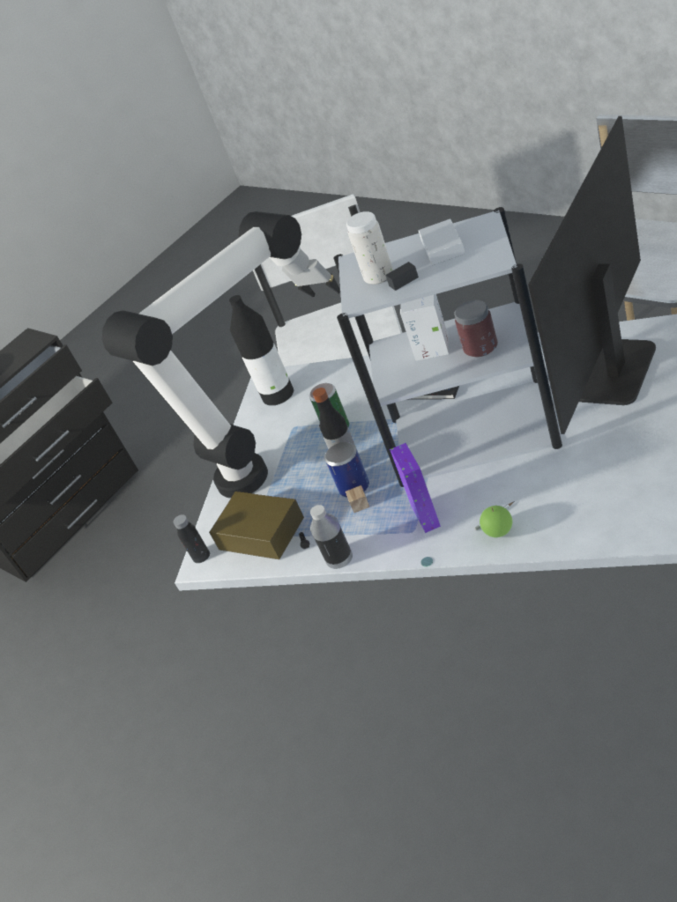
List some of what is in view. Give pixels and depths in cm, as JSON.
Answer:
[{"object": "box", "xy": [415, 487], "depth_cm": 204.2}, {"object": "bottle", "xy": [259, 353], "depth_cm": 250.9}]

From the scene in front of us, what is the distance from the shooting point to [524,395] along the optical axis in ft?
7.67

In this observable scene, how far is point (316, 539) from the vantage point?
6.836 feet

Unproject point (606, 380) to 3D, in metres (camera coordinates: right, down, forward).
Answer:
(0.608, -0.161, 2.287)

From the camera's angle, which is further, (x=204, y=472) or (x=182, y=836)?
(x=204, y=472)

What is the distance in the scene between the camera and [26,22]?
15.025ft

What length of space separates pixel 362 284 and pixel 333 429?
36.7 centimetres

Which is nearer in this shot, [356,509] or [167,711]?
[356,509]

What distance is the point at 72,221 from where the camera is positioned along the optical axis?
500.1 cm

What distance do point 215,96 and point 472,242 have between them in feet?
12.46

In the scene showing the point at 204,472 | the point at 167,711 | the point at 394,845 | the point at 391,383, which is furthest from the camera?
the point at 204,472

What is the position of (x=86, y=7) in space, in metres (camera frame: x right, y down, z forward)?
(-1.193, -2.105, 4.791)

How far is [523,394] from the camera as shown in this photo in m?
2.34

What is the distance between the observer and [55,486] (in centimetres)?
379.6

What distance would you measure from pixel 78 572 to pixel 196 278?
1913 millimetres

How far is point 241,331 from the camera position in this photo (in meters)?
2.47

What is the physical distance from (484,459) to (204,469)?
1.95 metres

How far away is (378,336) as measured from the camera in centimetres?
346.3
